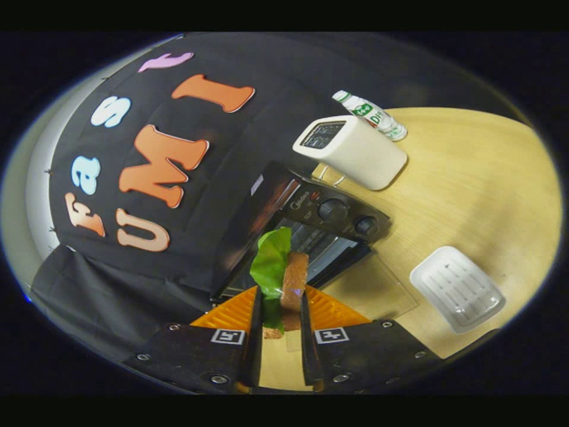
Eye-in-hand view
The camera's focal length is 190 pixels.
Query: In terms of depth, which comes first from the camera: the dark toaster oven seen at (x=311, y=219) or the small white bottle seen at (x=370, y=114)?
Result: The dark toaster oven.
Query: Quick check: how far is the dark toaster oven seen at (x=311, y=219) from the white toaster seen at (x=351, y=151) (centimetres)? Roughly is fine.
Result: 16 cm.
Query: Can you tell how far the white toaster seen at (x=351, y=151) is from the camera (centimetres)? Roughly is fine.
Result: 30 cm.
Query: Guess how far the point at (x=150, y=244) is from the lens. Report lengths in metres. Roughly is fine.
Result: 0.70 m.
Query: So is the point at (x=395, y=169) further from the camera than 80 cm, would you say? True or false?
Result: False.
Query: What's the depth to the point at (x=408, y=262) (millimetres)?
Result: 241 mm.
